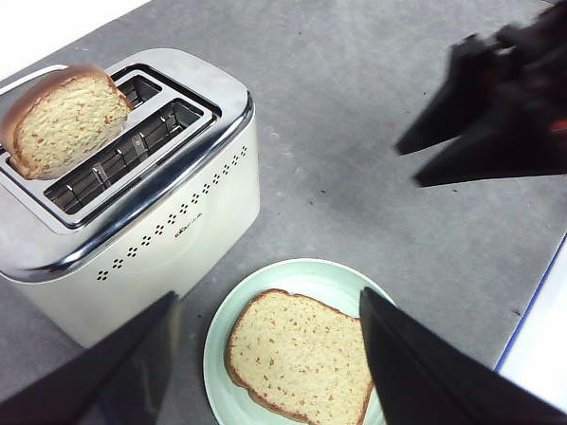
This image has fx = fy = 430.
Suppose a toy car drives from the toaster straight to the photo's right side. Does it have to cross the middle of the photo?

yes

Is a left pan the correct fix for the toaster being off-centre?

yes

